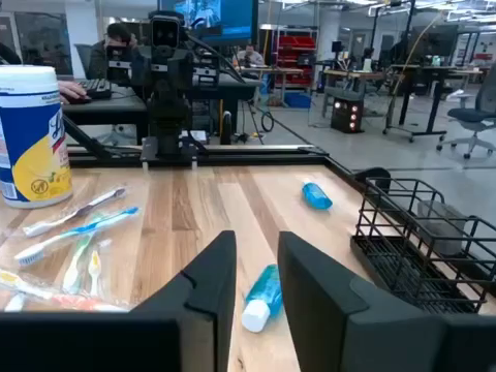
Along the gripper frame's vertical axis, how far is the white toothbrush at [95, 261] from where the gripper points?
down 17.3 centimetres
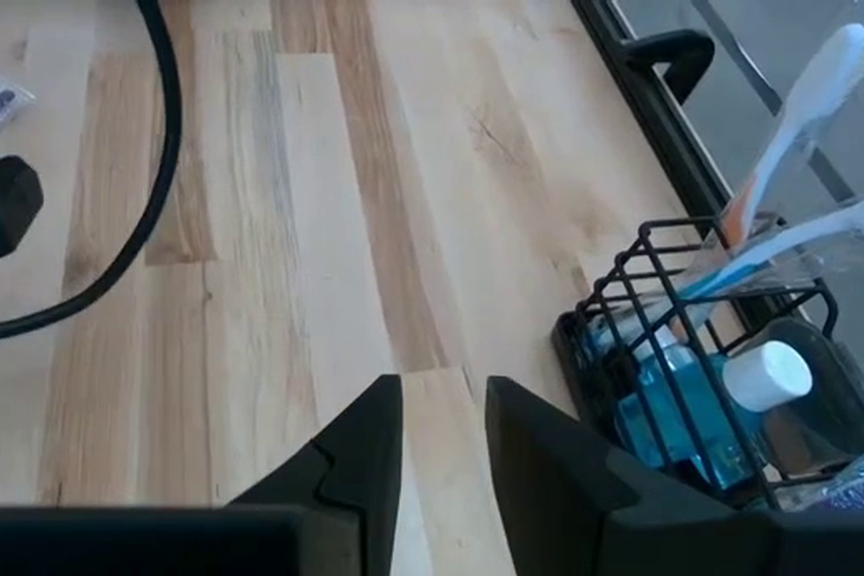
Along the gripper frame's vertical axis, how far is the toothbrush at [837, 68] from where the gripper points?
up 6.6 centimetres
